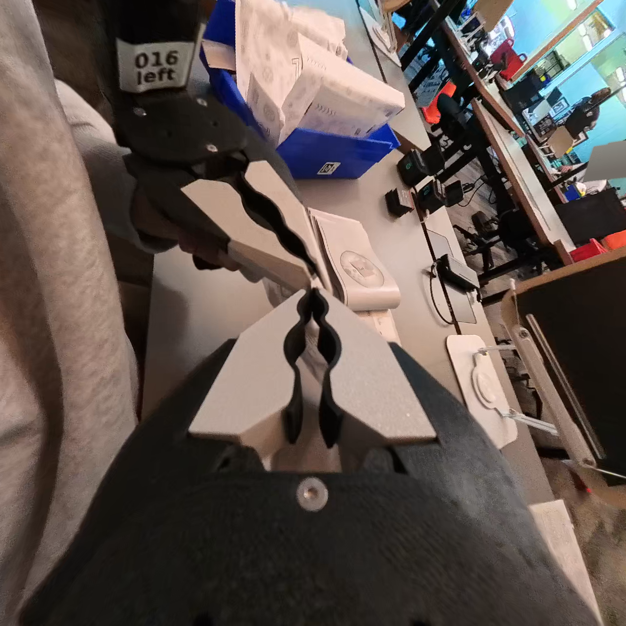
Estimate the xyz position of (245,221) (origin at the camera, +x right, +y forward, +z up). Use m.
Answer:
(-0.039, 0.150, 0.053)

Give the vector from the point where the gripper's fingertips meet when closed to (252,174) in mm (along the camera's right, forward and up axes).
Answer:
(-38, 13, 73)

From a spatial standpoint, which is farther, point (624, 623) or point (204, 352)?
point (624, 623)

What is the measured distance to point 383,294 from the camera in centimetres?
42.6

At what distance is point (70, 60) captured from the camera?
1.06m

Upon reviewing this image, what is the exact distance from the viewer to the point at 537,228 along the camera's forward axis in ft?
4.76

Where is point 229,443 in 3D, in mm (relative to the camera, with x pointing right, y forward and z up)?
(-20, 62, -31)

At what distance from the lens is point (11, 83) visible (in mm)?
108

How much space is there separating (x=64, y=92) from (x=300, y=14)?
0.40 meters

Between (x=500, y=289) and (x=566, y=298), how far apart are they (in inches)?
112.95

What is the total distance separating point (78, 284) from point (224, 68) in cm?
41.3

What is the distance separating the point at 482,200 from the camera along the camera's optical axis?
368.0cm

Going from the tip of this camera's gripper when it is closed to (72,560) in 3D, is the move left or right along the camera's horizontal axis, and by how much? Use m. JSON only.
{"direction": "left", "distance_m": 0.041}

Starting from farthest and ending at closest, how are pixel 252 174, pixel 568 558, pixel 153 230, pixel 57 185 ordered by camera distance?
pixel 568 558
pixel 153 230
pixel 252 174
pixel 57 185

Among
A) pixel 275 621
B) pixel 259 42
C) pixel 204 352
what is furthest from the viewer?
pixel 259 42

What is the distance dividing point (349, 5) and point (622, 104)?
245.02 inches

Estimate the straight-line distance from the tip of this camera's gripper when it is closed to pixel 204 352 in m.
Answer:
0.18

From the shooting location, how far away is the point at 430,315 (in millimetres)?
543

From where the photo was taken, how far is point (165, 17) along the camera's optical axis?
0.402ft

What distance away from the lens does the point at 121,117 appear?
0.14 meters

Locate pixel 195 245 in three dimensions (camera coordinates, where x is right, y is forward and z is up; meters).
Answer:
(-0.088, 0.195, 0.050)

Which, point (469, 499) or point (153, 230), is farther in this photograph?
point (153, 230)

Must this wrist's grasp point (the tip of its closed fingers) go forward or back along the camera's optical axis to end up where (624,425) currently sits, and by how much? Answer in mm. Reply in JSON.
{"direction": "forward", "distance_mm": 202}

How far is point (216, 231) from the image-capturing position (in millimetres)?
142

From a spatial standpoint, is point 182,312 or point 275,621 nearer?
point 275,621

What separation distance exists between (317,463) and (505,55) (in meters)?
3.29

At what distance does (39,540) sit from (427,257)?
69.1 cm
